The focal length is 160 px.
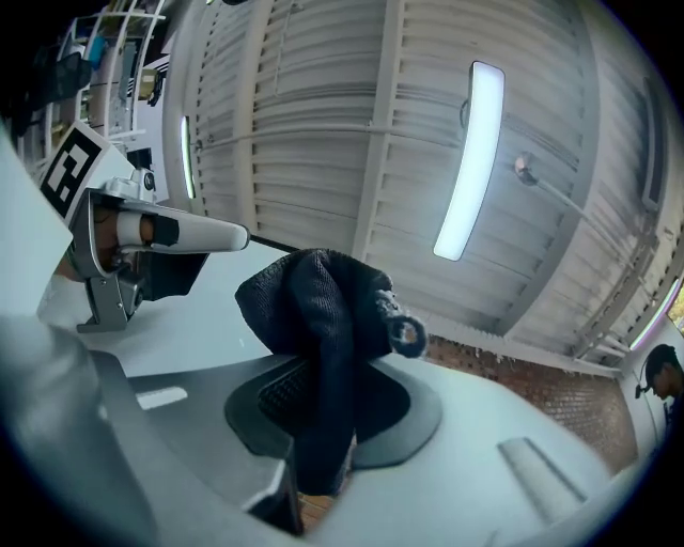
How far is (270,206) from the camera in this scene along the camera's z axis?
1.623 metres

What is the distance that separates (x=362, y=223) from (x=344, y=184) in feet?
1.283

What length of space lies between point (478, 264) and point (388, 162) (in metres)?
1.060

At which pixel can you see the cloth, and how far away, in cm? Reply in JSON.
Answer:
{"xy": [321, 321], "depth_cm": 9.4}

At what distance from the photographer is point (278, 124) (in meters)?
1.145

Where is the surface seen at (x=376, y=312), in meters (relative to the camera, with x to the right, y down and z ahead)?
(0.022, 0.026, 0.094)

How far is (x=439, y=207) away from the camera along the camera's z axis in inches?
40.46

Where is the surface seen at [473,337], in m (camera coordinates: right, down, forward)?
(1.109, 0.563, 1.069)

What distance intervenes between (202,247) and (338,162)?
135.5 cm

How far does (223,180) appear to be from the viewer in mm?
1723

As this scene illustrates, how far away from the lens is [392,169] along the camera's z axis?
40.44 inches

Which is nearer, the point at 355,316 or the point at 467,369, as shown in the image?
the point at 355,316

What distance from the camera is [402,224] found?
3.934 feet

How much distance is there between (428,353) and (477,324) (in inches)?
34.89

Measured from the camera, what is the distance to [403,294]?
4.945 feet

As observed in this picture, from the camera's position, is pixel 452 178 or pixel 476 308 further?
pixel 476 308

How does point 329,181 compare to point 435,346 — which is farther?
point 329,181

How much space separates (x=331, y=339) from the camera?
9.0 cm
